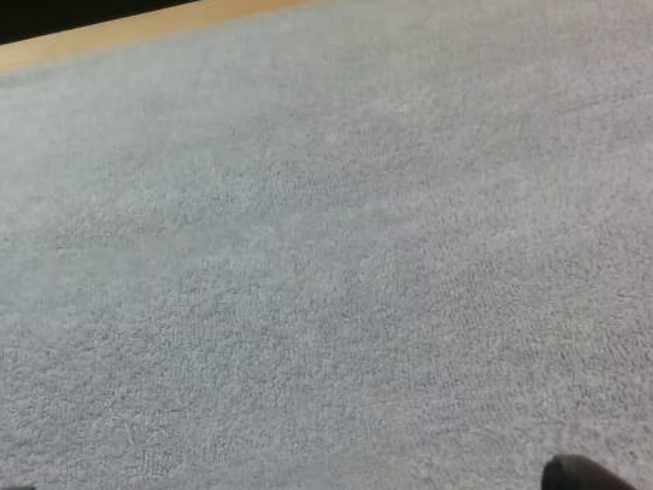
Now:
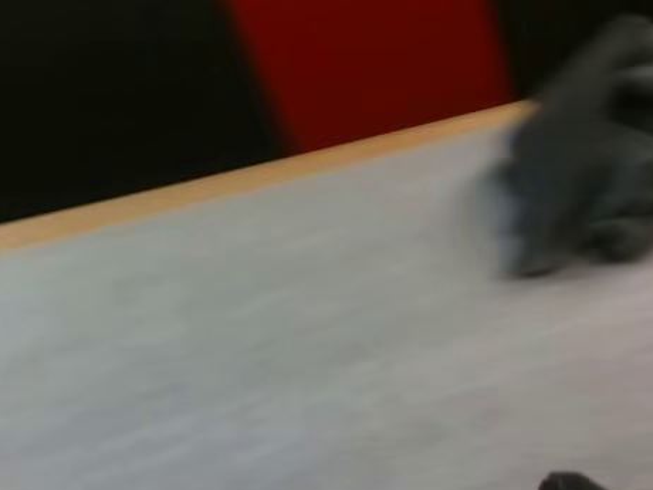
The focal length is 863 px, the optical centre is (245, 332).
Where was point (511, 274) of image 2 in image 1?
out of view
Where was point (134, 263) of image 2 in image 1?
[406, 27]
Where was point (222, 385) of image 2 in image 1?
[500, 160]
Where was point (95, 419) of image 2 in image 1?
[348, 187]
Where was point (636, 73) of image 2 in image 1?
out of view
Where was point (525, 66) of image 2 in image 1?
out of view
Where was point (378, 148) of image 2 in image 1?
out of view
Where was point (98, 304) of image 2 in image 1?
[362, 69]
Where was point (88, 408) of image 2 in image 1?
[341, 175]
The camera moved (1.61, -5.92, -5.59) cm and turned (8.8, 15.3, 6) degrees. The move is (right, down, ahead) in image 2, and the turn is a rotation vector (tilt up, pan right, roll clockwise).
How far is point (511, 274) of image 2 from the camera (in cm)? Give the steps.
In image 1: out of view, so can't triangulate
Estimated depth ≈ 61.8 cm
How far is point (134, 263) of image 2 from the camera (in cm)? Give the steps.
In image 1: (406, 27)
Lens distortion: small
Corrected for the turn = (406, 27) rotated by (-8.8, -15.3, -6) degrees = (147, 170)
Shift in y = 170 - 263 = -93 px
Pixels from centre = 170 - 332 = -162 px
Depth = (focal length × move down - pixels from centre × move ahead) / shift = (863 × (-5.92) - (-162) × (-5.59)) / (-93) = (-5108.96 - 905.58) / (-93) = -6014.54 / (-93) = 64.7 cm
